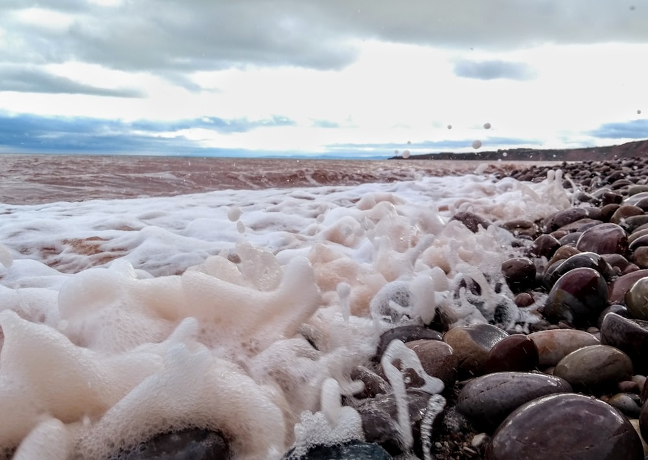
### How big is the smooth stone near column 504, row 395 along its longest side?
4.7 inches

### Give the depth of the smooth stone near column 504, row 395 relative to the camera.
29.9 inches

